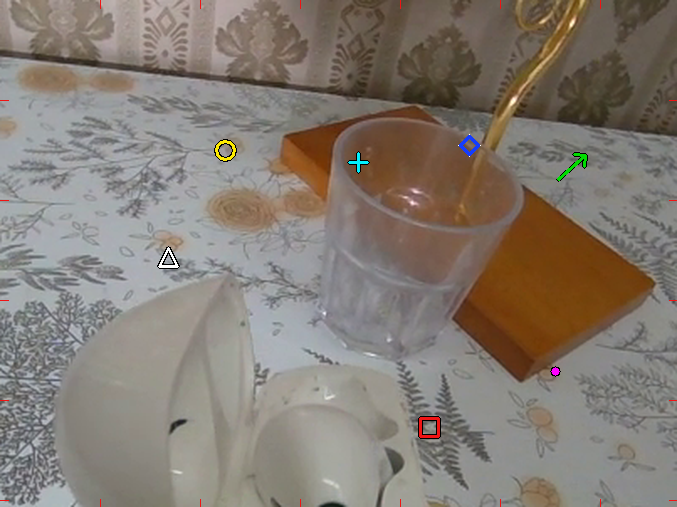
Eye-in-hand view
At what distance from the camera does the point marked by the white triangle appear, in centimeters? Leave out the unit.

34.2

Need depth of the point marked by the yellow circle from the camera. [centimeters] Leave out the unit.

43.0

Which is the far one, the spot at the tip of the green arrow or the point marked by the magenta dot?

spot at the tip of the green arrow

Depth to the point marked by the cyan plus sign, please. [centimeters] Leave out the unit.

30.9

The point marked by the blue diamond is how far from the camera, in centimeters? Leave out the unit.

31.3

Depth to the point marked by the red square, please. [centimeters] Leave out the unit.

29.3

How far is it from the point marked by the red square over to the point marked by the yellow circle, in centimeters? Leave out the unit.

23.0

